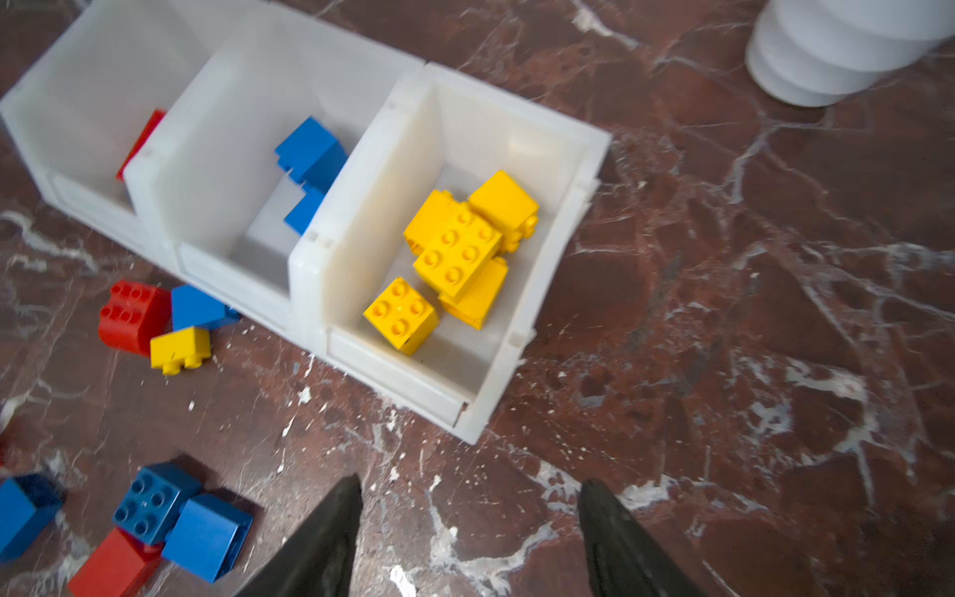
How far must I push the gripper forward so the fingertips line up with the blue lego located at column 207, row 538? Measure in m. about 0.064 meters
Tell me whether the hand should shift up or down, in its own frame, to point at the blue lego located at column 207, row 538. down
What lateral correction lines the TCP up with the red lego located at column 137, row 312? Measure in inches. left 9.2 inches
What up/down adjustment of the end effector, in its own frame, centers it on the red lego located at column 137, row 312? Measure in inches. down 1.2 inches
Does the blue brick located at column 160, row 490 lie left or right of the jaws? left
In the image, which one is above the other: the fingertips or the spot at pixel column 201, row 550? the fingertips
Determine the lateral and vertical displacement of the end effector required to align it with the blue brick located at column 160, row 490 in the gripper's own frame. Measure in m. left 0.189 meters; down 0.107 meters
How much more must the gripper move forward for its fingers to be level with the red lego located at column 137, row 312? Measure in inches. about 6.1 inches
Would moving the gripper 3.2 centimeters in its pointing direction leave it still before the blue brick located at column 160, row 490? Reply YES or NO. YES
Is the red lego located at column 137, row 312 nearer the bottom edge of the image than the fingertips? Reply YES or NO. NO
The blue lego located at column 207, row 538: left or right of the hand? left
